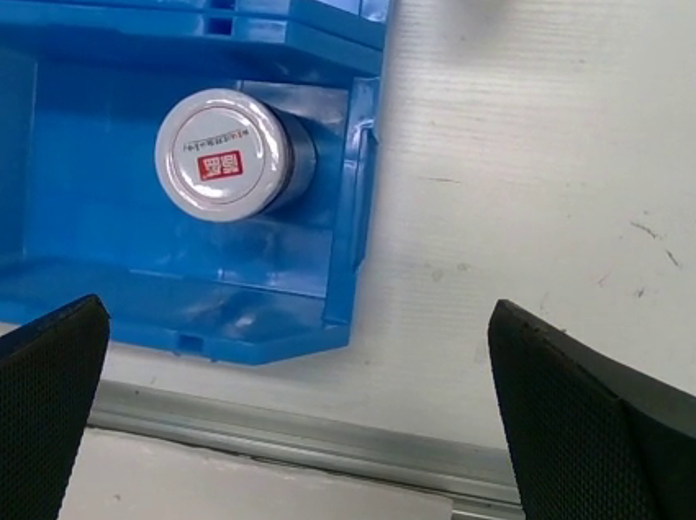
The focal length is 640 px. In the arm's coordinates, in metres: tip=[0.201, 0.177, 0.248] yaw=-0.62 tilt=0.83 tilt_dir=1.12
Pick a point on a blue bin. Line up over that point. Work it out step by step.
Blue bin: pixel (18, 201)
Spot straight below the gripper: (385, 241)
Error right in the picture ≈ -0.230 m
Error up in the picture ≈ 0.023 m
Picture right, in the arm's axes = (cos(yaw), sin(yaw)) = (cos(-0.62), sin(-0.62)) = (0.814, -0.581)
Picture up, in the arm's axes = (-sin(yaw), cos(yaw)) = (0.581, 0.814)
Move = error right · picture right + error up · picture up = -0.230 · (0.814, -0.581) + 0.023 · (0.581, 0.814) = (-0.174, 0.152) m
New position = tip + move = (0.201, 0.177) + (-0.174, 0.152) = (0.027, 0.329) m
Length of the move = √((-0.174)² + 0.152²) = 0.231 m
Lined up already (within 0.02 m)? 0.231 ≥ 0.02, so no
